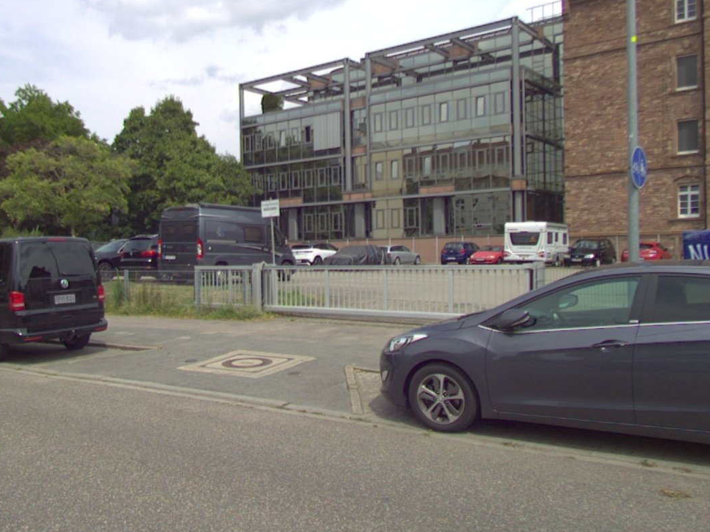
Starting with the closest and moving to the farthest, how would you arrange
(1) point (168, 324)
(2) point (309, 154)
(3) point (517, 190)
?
(1) point (168, 324), (3) point (517, 190), (2) point (309, 154)

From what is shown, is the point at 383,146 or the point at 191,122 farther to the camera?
the point at 191,122

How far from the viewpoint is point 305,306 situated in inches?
568

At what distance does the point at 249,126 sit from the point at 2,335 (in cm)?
6066

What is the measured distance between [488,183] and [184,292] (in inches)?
1423

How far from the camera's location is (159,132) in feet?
202

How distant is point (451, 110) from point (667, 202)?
15.4 m

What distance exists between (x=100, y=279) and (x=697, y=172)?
41435 millimetres

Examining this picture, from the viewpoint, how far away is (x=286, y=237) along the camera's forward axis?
23.8 metres

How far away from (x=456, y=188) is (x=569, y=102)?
9.28 metres

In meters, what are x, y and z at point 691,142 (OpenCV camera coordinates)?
(19.77, -7.22, 44.16)

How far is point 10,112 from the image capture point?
165 ft

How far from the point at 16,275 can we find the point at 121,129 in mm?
52443

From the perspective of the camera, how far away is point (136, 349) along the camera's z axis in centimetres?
992

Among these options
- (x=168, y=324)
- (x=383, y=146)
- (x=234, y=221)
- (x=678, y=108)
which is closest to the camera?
(x=168, y=324)

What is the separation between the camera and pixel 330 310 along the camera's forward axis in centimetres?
1444

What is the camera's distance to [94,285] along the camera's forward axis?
35.3 ft

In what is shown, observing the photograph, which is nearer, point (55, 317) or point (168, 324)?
point (55, 317)

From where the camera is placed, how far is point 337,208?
5734 centimetres

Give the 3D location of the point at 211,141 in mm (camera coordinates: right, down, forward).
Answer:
(-12951, -10975, 59639)

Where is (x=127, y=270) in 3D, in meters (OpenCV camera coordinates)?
(-5.79, 0.12, 16.51)

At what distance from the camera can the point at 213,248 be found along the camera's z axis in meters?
20.9
